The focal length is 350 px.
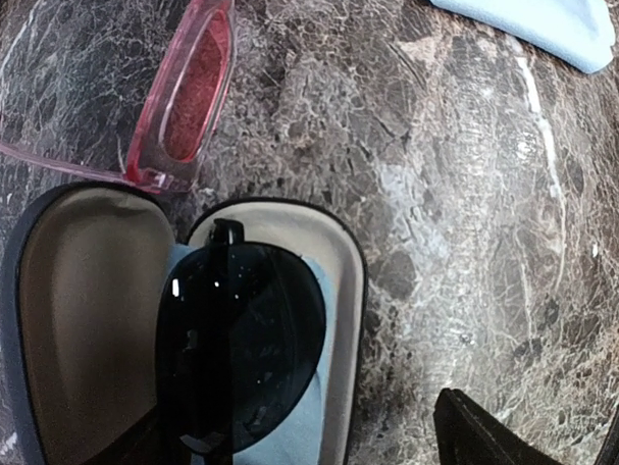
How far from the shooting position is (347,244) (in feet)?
0.336

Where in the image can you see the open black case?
[82,309]

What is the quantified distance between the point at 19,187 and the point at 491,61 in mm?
221

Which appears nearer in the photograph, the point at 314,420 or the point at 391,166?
the point at 314,420

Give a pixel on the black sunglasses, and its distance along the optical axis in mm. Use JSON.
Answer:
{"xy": [239, 350], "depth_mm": 91}

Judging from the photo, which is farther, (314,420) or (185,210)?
(185,210)

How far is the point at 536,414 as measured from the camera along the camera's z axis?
0.114 m

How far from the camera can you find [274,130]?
0.397ft

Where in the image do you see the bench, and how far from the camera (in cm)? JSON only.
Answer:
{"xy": [478, 238], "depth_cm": 11.5}

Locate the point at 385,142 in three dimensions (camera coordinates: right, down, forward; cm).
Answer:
(2.7, -3.1, 11.8)

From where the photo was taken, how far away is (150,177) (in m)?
0.089

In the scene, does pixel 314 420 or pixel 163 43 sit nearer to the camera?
pixel 314 420

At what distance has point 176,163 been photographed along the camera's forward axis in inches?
3.97

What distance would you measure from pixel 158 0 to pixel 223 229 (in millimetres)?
117

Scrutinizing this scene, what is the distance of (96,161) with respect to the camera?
127 mm

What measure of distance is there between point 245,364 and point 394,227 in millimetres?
66

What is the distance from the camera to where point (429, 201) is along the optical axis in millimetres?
117

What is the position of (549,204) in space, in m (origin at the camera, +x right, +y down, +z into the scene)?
(0.092, -0.011, 0.113)

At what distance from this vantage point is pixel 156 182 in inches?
3.67

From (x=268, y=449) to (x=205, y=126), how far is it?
108 mm
